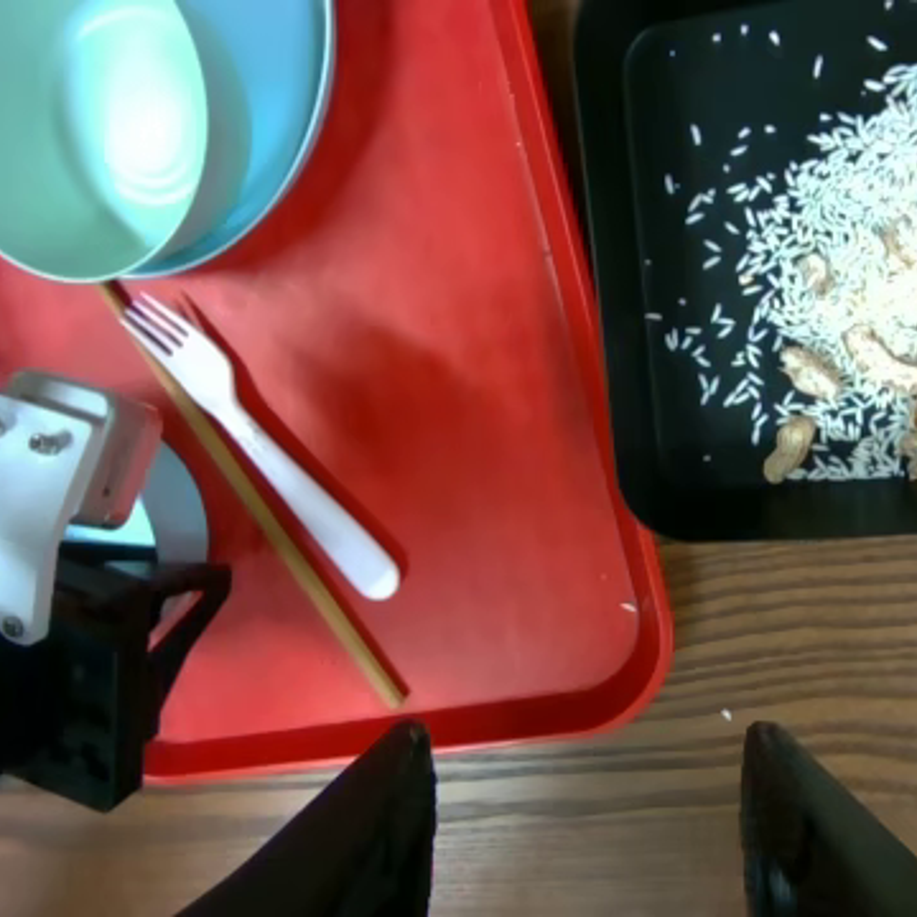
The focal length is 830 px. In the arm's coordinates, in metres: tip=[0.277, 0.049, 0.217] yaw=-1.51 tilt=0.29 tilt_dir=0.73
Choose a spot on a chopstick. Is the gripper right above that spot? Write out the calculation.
Chopstick: at (324, 602)
Where the gripper would land: (697, 433)
Error right in the picture ≈ -0.157 m
Error up in the picture ≈ -0.082 m
Picture right, in the arm's axes = (cos(yaw), sin(yaw)) = (cos(-1.51), sin(-1.51)) = (0.061, -0.998)
Picture up, in the arm's axes = (-sin(yaw), cos(yaw)) = (0.998, 0.061)
Move = error right × picture right + error up × picture up = -0.157 × (0.061, -0.998) + (-0.082) × (0.998, 0.061) = (-0.091, 0.152) m
New position = tip + move = (0.277, 0.049) + (-0.091, 0.152) = (0.186, 0.201) m
Length of the move = √((-0.091)² + 0.152²) = 0.177 m
Lined up (within 0.02 m)? 0.177 ≥ 0.02, so no
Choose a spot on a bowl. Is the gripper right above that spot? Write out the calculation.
Bowl: at (59, 80)
Where the gripper would land: (697, 433)
Error right in the picture ≈ -0.259 m
Error up in the picture ≈ 0.133 m
Picture right, in the arm's axes = (cos(yaw), sin(yaw)) = (cos(-1.51), sin(-1.51)) = (0.061, -0.998)
Picture up, in the arm's axes = (-sin(yaw), cos(yaw)) = (0.998, 0.061)
Move = error right × picture right + error up × picture up = -0.259 × (0.061, -0.998) + 0.133 × (0.998, 0.061) = (0.117, 0.267) m
New position = tip + move = (0.277, 0.049) + (0.117, 0.267) = (0.394, 0.316) m
Length of the move = √(0.117² + 0.267²) = 0.292 m
Lined up (within 0.02 m)? 0.292 ≥ 0.02, so no
